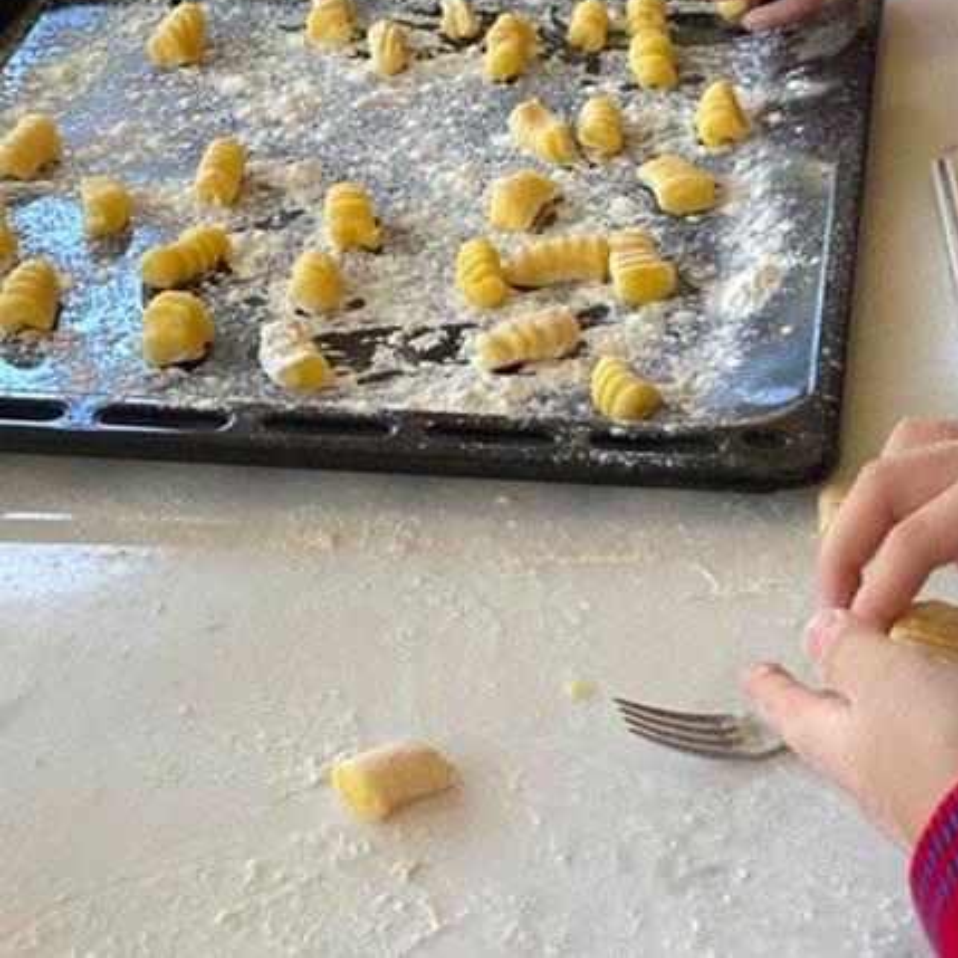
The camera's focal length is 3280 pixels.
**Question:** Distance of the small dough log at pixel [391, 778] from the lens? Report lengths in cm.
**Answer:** approx. 97.7 centimetres

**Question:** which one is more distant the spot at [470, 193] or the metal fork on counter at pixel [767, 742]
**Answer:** the spot at [470, 193]

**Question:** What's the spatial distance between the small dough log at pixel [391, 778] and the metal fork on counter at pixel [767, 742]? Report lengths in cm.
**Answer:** approx. 11.4 centimetres

